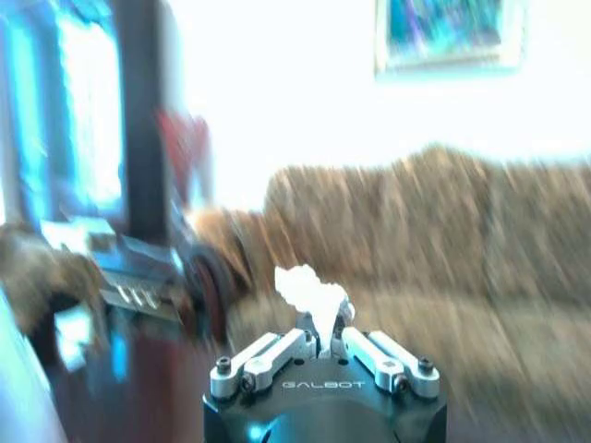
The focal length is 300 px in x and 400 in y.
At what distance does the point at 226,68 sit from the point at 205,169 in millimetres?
581

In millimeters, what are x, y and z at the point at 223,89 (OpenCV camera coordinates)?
(-546, -745, 2215)

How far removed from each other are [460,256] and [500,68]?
79.6cm

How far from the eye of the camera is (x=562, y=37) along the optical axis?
1451 mm

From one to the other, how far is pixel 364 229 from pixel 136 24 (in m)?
2.084

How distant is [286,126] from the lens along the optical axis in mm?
2034

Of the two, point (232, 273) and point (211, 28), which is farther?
point (211, 28)

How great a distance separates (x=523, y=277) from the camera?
1.244 m

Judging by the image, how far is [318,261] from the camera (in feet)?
5.278

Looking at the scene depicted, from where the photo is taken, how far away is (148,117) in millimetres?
2395

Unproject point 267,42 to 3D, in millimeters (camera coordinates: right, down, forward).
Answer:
(-209, -926, 2041)

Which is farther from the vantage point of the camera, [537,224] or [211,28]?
[211,28]

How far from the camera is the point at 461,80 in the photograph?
5.335ft

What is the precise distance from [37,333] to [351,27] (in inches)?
74.85

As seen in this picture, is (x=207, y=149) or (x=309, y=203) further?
(x=207, y=149)

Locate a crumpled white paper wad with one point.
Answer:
[311, 289]

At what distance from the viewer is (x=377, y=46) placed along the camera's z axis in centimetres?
177.1

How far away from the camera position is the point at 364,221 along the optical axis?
1.575 m
